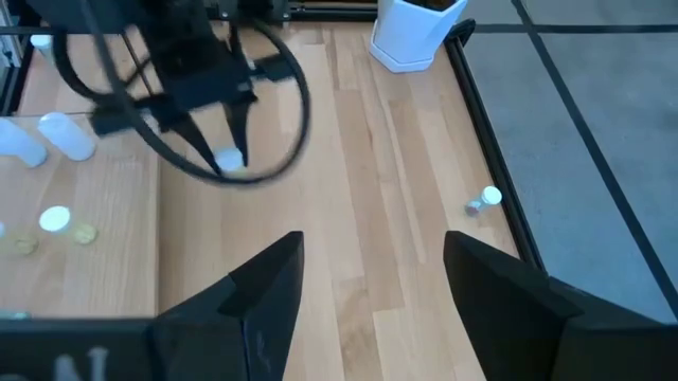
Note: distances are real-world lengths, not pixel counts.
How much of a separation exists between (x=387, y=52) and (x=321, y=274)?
401 mm

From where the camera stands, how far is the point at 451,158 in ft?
1.876

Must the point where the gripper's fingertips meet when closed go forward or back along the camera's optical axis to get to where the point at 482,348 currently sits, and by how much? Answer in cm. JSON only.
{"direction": "back", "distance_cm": 2.6}

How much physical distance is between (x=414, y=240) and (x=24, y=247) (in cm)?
47.7

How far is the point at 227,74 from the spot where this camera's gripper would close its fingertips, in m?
0.202

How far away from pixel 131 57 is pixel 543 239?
1.665 m

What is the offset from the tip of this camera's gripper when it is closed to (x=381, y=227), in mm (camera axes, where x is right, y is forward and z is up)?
(55, 394, -38)

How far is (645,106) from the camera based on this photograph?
1.991 m

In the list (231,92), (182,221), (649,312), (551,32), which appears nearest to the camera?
(231,92)

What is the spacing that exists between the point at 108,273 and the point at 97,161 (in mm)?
149

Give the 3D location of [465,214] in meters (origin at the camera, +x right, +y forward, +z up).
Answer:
(0.200, 0.532, -0.040)

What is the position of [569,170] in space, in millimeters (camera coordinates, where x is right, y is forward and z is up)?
(1178, 1714, 90)

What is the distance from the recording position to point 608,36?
7.254 ft

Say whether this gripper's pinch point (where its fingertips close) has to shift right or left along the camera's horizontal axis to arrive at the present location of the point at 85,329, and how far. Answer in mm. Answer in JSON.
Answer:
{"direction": "left", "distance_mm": 36}

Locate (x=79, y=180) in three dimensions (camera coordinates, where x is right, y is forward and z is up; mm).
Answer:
(-320, 420, 10)

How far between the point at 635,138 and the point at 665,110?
0.365 meters

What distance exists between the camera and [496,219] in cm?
53.6

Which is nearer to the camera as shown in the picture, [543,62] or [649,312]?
[649,312]

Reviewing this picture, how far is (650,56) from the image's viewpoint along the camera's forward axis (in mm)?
2184

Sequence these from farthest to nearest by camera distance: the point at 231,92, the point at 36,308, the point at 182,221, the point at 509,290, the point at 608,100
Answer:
the point at 608,100 → the point at 182,221 → the point at 36,308 → the point at 231,92 → the point at 509,290

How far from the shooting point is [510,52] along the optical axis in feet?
6.573

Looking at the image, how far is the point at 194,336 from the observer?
0.045 m

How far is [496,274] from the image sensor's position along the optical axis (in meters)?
0.075

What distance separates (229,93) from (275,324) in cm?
22.2

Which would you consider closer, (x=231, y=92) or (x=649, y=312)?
(x=231, y=92)

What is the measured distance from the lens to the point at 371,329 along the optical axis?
1.452ft

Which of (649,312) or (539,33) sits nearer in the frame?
(649,312)
